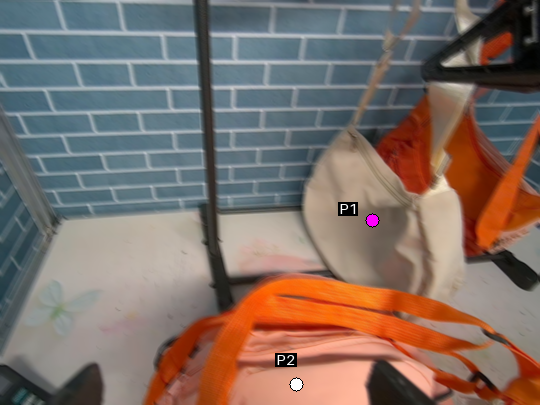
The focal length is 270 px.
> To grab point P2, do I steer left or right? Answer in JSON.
{"value": "right"}
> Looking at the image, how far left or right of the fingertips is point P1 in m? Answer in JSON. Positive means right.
{"right_m": 0.232}
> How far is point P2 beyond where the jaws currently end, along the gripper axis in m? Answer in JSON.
{"value_m": 0.093}
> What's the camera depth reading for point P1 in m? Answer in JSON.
{"value_m": 0.458}
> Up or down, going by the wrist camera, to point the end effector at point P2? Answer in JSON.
{"value": "down"}
